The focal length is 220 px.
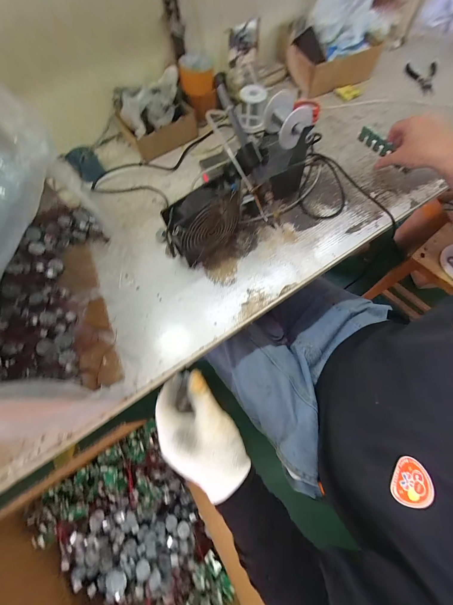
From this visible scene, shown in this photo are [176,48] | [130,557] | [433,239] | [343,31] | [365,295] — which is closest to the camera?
[130,557]

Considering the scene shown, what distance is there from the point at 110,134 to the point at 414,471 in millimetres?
838

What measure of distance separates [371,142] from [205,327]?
51.1 cm

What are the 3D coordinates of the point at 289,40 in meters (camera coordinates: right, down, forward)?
(0.165, -0.682, 0.578)

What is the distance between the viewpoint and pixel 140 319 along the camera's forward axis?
15.78 inches

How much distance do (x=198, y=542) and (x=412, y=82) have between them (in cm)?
118.6

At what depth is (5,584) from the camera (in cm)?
37.5

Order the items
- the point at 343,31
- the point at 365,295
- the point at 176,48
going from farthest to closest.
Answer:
the point at 365,295
the point at 343,31
the point at 176,48

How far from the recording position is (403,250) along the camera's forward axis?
1.095 m

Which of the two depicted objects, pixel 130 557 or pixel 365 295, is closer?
pixel 130 557

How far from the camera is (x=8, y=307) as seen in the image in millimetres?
371

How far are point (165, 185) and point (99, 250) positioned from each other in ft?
0.679

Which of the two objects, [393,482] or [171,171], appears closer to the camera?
[393,482]

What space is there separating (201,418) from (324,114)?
72.4 centimetres

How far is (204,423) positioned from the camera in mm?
244

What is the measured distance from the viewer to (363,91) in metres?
0.571

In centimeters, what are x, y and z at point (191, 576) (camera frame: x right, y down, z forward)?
(-6.5, 51.1, 41.4)

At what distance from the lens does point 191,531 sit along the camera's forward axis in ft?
1.493

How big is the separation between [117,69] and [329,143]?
0.557 m

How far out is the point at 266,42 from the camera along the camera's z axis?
55.0 cm

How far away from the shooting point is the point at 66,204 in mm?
444

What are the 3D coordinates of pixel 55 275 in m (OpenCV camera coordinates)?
(-0.321, -0.051, 0.417)

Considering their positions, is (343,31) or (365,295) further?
(365,295)
